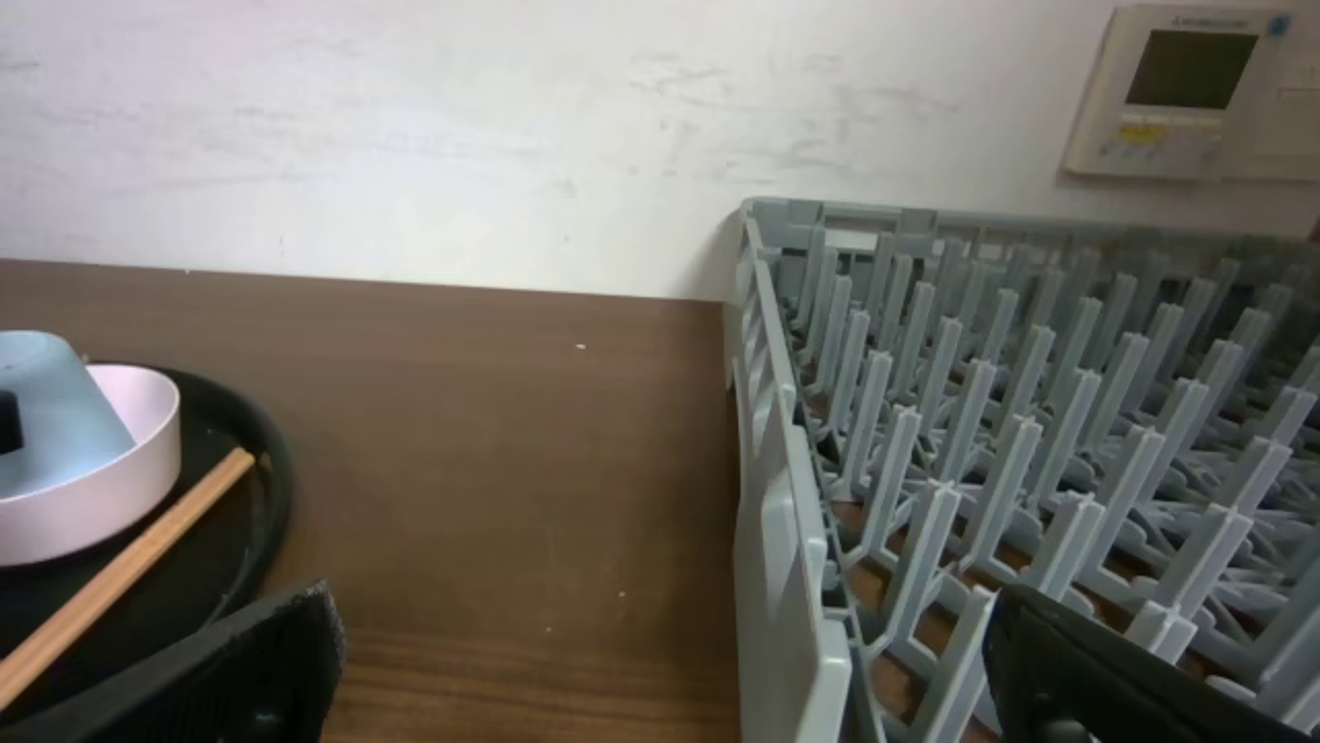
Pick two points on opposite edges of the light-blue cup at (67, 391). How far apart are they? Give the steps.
True size: about 6.4 cm
Edges: (67, 343), (67, 481)
Size in pixels = 481 - 343 = 138 px
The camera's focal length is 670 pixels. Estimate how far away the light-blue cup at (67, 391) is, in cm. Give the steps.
Distance = focal length * true size / size in pixels = 670 * 6.4 / 138 = 31.1 cm
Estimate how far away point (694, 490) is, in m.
0.39
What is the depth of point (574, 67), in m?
0.53
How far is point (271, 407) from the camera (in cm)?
43.8
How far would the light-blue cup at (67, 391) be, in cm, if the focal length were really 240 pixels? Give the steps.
Distance = focal length * true size / size in pixels = 240 * 6.4 / 138 = 11.1 cm
